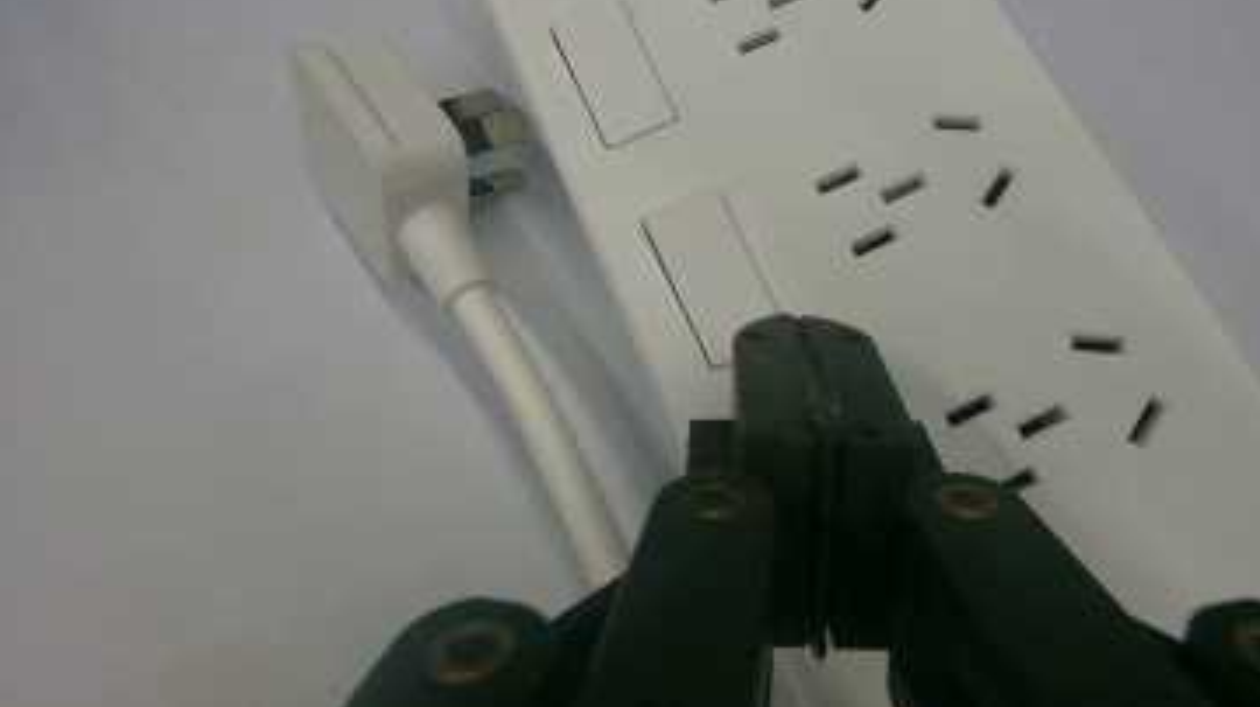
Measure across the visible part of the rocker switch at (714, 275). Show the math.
Actual size ≈ 1.4 cm
Edge pixels: (672, 297), (750, 258)
Size in pixels = √((750 - 672)² + (297 - 258)²) = 87 px
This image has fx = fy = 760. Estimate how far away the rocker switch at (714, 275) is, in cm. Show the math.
Distance = focal length × actual size / size in pixels = 760 × 1.4 / 87 = 12.2 cm
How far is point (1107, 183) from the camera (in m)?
0.12
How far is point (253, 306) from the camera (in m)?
0.15
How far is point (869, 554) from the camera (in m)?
0.07
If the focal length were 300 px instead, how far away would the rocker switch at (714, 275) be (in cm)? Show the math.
Distance = focal length × actual size / size in pixels = 300 × 1.4 / 87 = 4.8 cm
